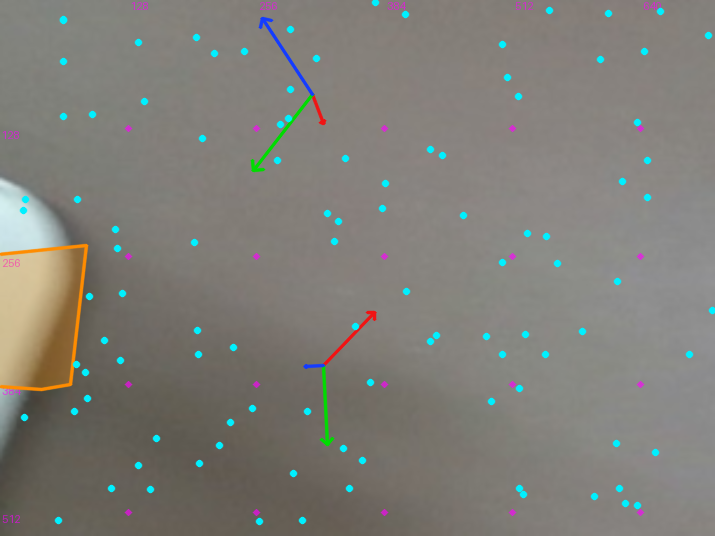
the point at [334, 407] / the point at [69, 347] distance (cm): 11.1
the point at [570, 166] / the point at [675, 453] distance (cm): 12.7
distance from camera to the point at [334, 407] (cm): 43.4
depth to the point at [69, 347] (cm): 44.4
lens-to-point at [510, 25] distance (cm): 43.2
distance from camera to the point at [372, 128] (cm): 43.6
